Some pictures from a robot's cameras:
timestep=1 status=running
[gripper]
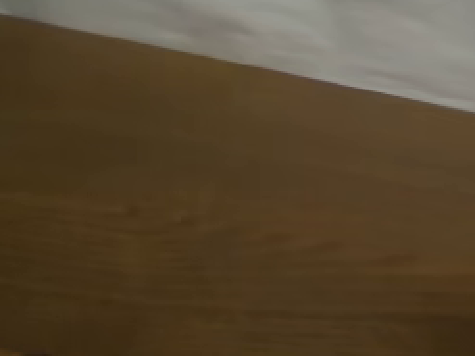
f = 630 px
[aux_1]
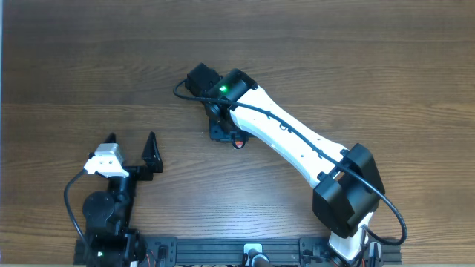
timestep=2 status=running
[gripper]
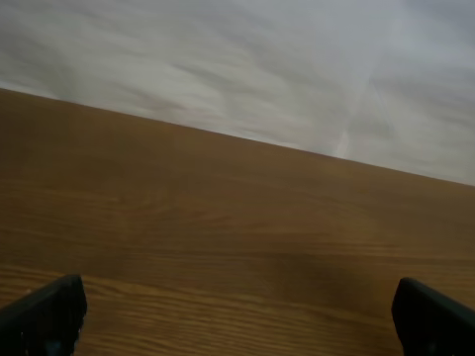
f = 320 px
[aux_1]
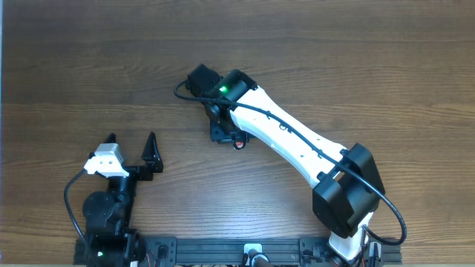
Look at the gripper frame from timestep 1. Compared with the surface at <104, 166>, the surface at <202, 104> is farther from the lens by 10 cm.
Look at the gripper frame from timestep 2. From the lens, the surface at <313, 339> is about 29 cm away.
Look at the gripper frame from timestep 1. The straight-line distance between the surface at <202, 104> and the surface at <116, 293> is 24 cm.
